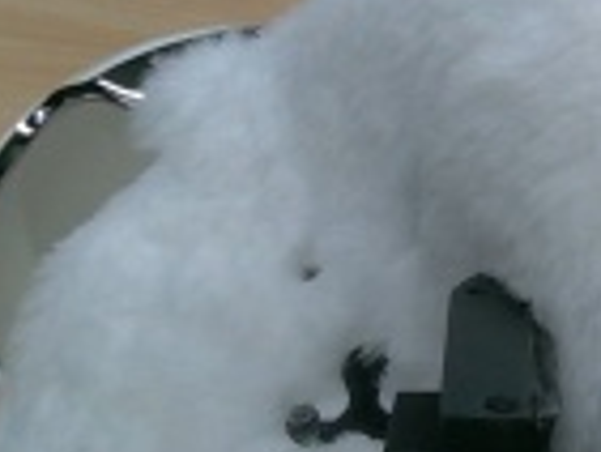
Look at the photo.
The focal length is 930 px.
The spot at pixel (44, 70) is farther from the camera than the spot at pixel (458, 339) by 36.2 cm.
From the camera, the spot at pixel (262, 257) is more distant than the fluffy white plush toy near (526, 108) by 4.1 cm.
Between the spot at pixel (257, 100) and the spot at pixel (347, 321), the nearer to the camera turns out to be the spot at pixel (347, 321).
